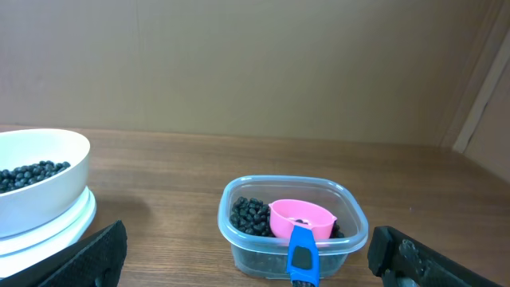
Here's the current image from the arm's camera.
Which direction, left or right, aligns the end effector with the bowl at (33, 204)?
left

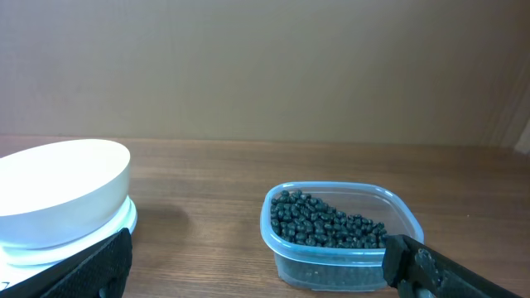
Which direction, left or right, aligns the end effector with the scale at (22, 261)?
left

